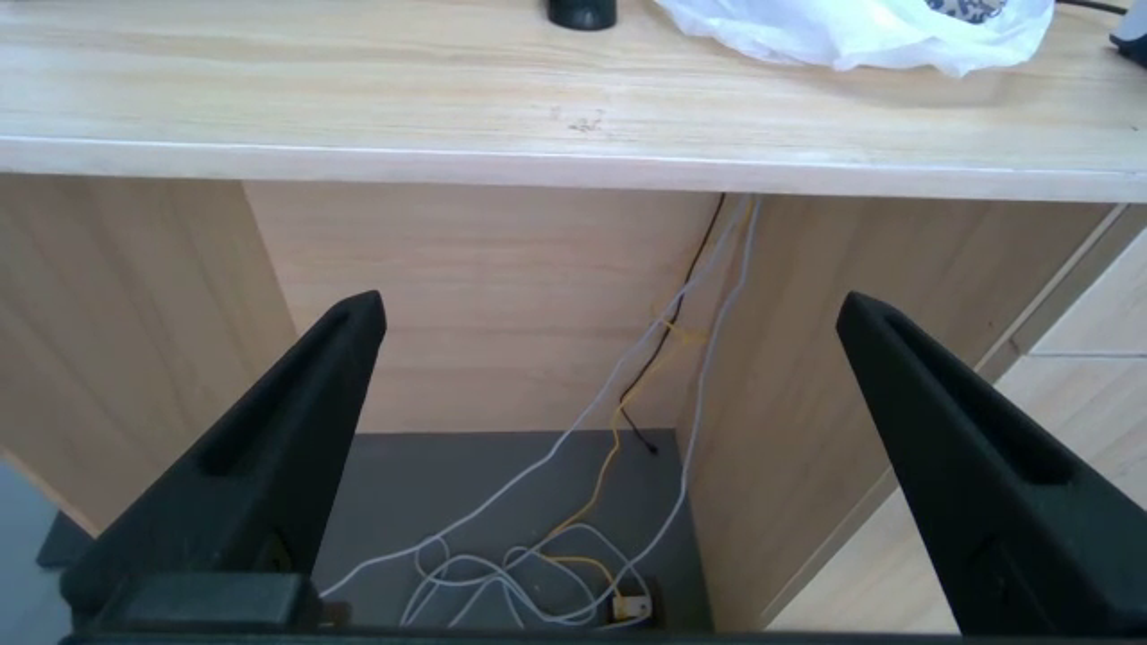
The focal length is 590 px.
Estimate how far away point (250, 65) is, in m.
0.33
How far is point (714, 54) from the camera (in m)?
0.38
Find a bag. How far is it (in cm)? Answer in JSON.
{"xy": [961, 36], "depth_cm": 35.2}
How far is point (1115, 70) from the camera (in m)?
0.39
